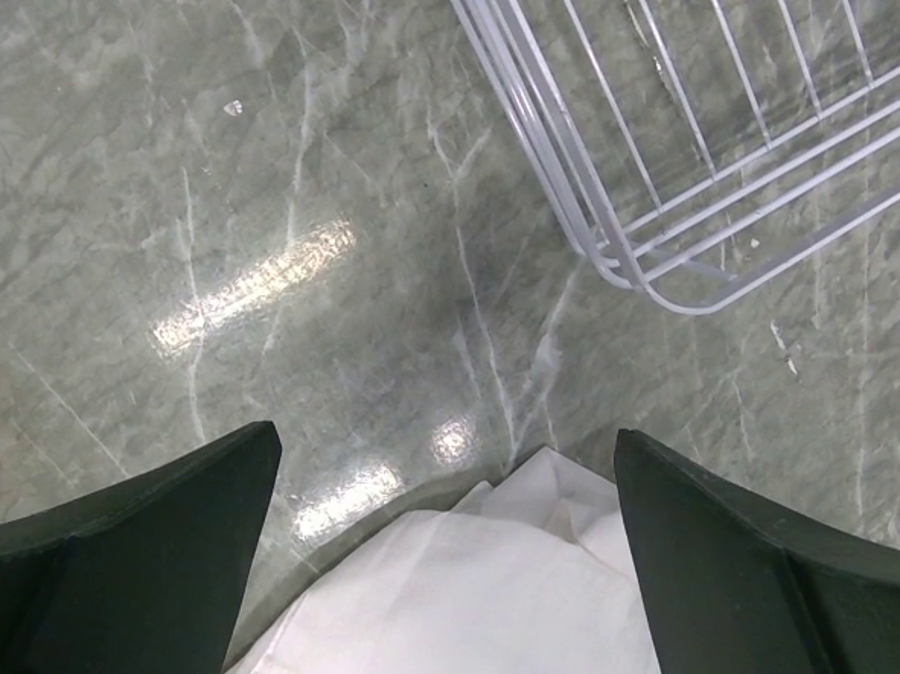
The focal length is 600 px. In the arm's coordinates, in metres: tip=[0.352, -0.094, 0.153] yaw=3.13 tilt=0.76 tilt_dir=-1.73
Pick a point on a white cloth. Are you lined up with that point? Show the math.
White cloth: at (492, 612)
Going straight down, the gripper lands at: (416, 367)
Error right in the image ≈ 0.032 m
Error up in the image ≈ -0.106 m
Image right, in the arm's axes = (cos(yaw), sin(yaw)) = (cos(3.13), sin(3.13)) = (-1.000, 0.012)
Image up, in the arm's axes = (-sin(yaw), cos(yaw)) = (-0.012, -1.000)
Move = error right · image right + error up · image up = 0.032 · (-1.000, 0.012) + (-0.106) · (-0.012, -1.000) = (-0.031, 0.106) m
Goal = tip + move = (0.352, -0.094) + (-0.031, 0.106) = (0.321, 0.012) m
Length of the move = √((-0.031)² + 0.106²) = 0.110 m
Lined up (within 0.02 m)? 0.110 ≥ 0.02, so no
